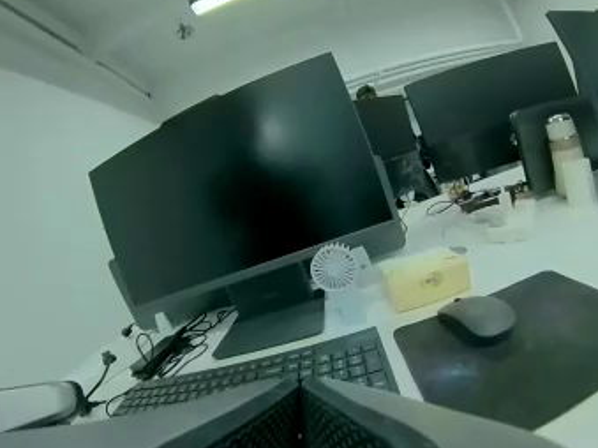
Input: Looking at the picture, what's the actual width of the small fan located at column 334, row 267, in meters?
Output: Approximately 0.069m.
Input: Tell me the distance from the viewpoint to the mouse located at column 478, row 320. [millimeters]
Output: I'd estimate 266mm.
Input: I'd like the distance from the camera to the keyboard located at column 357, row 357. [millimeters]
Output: It's about 295mm away.
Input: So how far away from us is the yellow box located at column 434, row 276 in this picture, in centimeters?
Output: The camera is 35.8cm from the yellow box located at column 434, row 276.
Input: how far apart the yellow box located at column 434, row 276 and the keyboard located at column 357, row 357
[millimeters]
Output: 167mm
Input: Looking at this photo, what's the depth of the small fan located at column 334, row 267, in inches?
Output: Its depth is about 15.0in.
